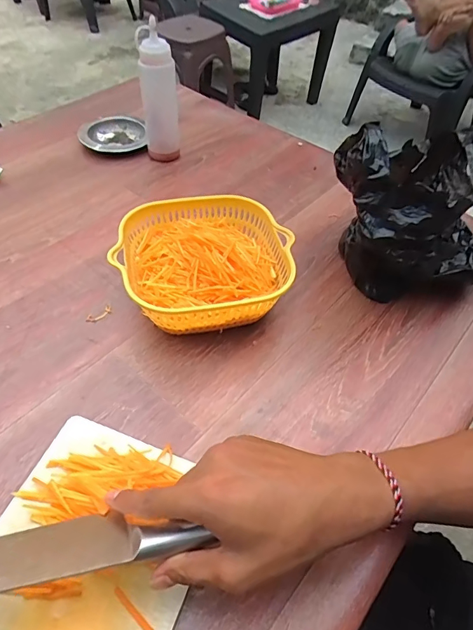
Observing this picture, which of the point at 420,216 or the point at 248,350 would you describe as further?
the point at 248,350

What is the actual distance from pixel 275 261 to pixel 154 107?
339 mm

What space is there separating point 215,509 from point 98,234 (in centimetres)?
40.8

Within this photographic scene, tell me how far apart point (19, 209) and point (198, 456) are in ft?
1.398

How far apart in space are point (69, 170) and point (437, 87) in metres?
1.975

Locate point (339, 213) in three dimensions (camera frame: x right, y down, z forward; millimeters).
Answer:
(145, -142, 596)

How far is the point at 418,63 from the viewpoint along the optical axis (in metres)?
2.007

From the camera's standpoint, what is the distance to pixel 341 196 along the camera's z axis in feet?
2.009

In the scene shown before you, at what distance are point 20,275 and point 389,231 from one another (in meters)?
0.405

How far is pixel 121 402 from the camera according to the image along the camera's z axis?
1.285ft

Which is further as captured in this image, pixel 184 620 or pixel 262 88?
pixel 262 88

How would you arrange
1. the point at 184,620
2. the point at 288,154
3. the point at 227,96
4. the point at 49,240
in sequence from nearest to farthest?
1. the point at 184,620
2. the point at 49,240
3. the point at 288,154
4. the point at 227,96

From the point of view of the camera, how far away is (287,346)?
1.450ft

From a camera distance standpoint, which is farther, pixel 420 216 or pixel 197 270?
pixel 197 270

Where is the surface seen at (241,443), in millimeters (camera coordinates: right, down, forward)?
(3, 83, 273)

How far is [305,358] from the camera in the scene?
435mm

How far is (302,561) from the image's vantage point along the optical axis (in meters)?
0.241

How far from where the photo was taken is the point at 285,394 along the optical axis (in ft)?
1.326

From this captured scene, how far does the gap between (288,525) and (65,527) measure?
14.4 cm

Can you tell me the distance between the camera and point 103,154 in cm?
66.9

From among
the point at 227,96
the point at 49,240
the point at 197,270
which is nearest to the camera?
the point at 197,270

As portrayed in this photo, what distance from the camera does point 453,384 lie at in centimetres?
42.3

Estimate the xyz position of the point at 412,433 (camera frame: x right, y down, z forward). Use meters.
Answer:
(0.161, 0.108, 0.388)
